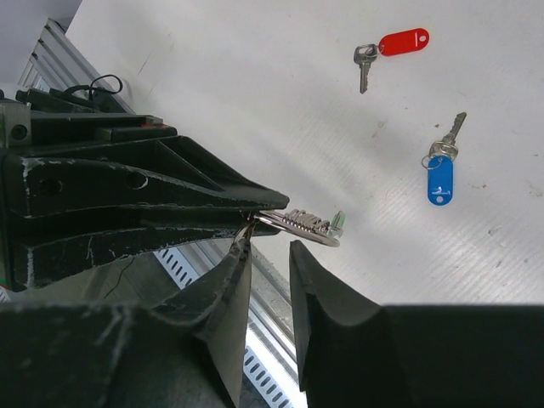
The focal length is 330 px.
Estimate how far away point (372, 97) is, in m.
0.354
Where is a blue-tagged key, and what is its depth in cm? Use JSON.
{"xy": [443, 153], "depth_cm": 32.1}
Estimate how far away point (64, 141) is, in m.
0.152
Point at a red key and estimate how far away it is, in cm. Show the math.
Position in the image: (412, 40)
Edges: (379, 47), (428, 36)
Size in the image = √((428 − 379)² + (47 − 36)²) = 50 px
Real size ≈ 4.8 cm
Depth = focal length × real size / size in the image = 330 × 4.8 / 50 = 31.7 cm
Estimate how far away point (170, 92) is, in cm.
47.7
